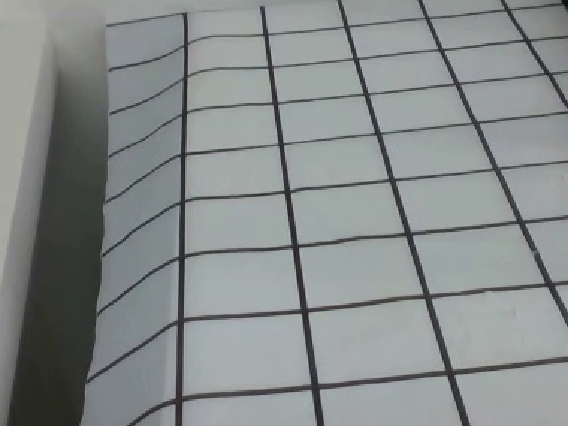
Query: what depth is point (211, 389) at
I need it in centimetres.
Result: around 32.3 cm
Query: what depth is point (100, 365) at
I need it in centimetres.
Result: around 35.6 cm
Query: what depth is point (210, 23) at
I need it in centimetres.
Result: around 54.4 cm
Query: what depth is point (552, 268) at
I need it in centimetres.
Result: around 35.2 cm
